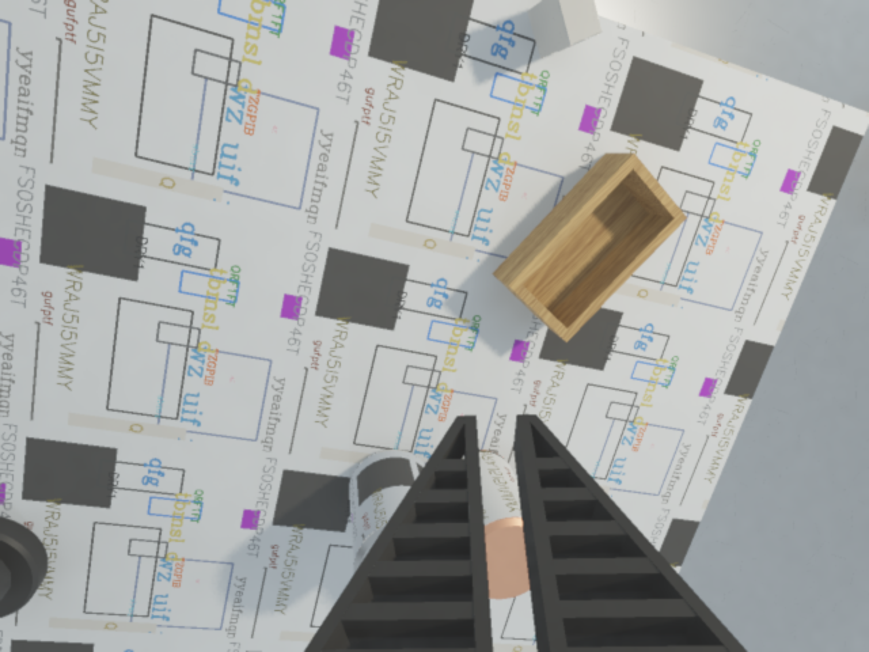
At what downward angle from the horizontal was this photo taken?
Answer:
70°
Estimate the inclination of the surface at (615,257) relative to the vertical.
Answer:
1°
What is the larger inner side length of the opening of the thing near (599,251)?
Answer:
0.118 metres
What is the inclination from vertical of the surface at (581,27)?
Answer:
90°
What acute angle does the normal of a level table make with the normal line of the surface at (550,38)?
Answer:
90°
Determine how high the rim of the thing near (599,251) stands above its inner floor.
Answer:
0.039 metres
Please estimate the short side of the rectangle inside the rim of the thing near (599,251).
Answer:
0.054 metres
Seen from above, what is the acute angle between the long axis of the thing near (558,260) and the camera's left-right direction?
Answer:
46°
